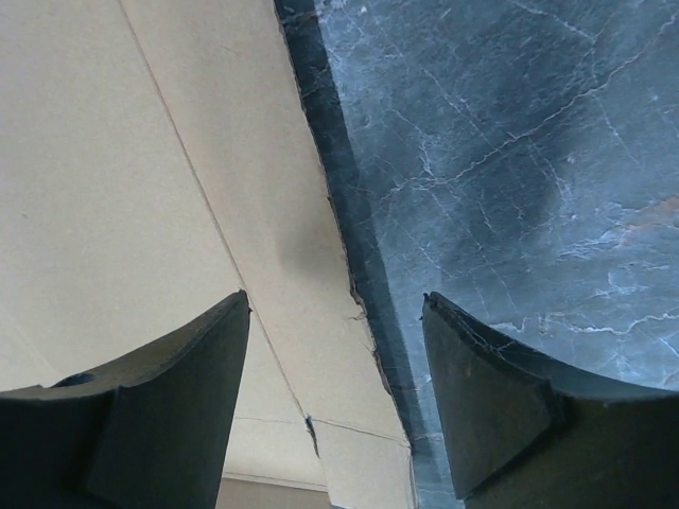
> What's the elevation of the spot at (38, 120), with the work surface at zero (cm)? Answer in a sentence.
It's 0.0 centimetres up.
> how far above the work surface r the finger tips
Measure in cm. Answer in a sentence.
The tips are 2.1 centimetres up.
